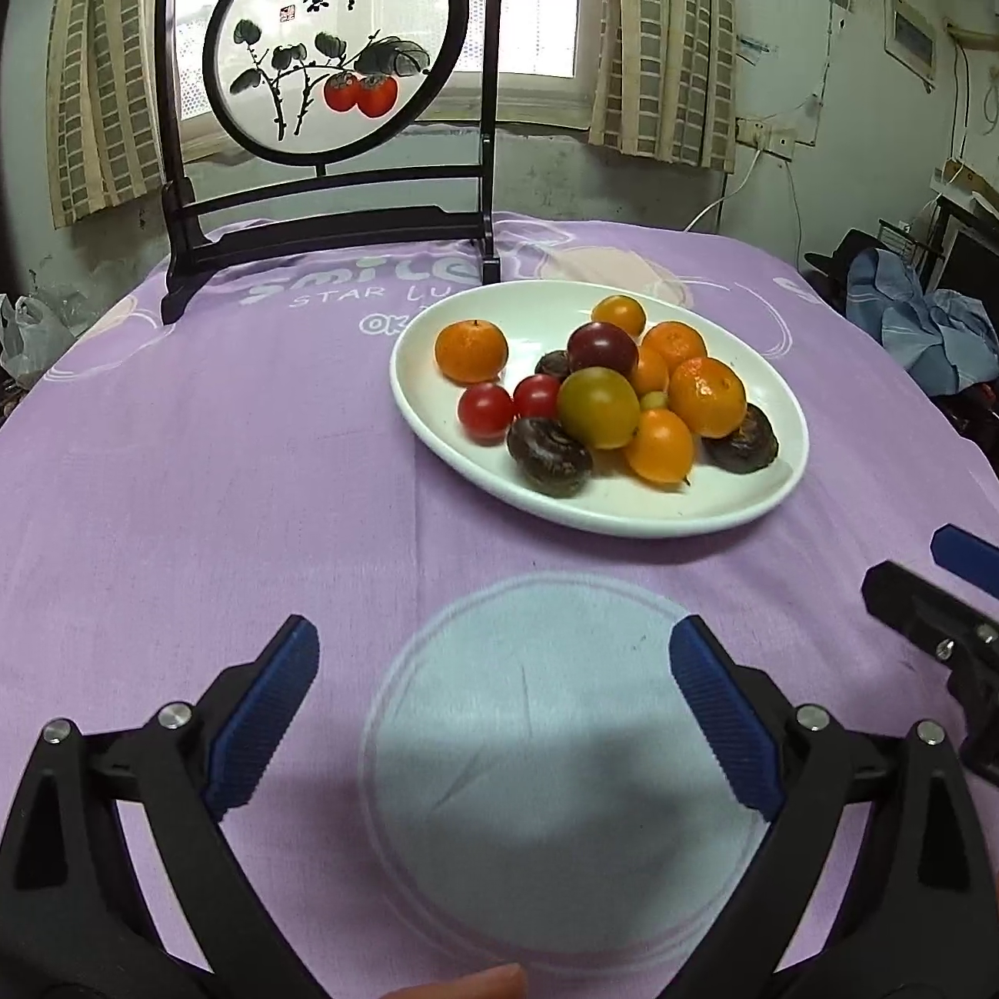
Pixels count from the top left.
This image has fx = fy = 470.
If the round persimmon painting is towed to the right on screen, is it being pulled toward the green-yellow fruit at x=598, y=406?
yes
Between the round persimmon painting and the dark plum, which would min() with key set to pixel x return, the dark plum or the round persimmon painting?
the round persimmon painting
If you slide a card upward over the picture from the bottom, which of the green-yellow fruit at x=598, y=406 or the round persimmon painting disappears later?
the round persimmon painting
Applying a synthetic depth-of-field filter focused right near the lens, which would lose more detail, the round persimmon painting or the green-yellow fruit at x=598, y=406?
the round persimmon painting
